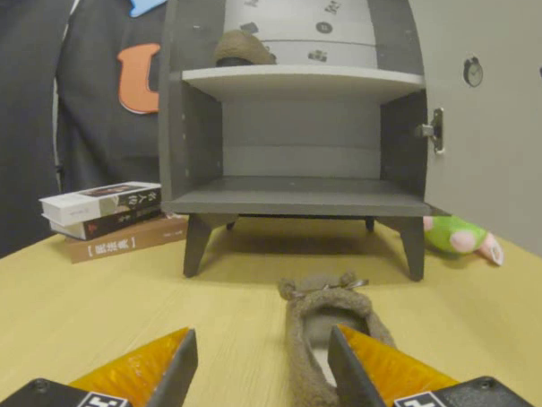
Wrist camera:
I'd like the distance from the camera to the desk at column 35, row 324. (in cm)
The camera is 25.2 centimeters from the desk at column 35, row 324.
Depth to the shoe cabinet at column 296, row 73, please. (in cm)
About 35.0 centimeters from the camera.
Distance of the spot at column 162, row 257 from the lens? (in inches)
About 19.9 inches from the camera.
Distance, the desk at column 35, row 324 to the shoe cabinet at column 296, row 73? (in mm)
Roughly 505 millimeters.
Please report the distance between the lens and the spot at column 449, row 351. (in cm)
23.1 centimeters from the camera.
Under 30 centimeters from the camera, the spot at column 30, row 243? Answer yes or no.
No
